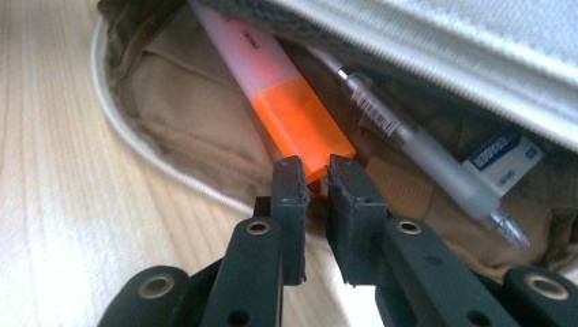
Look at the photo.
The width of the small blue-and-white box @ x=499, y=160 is 2cm.
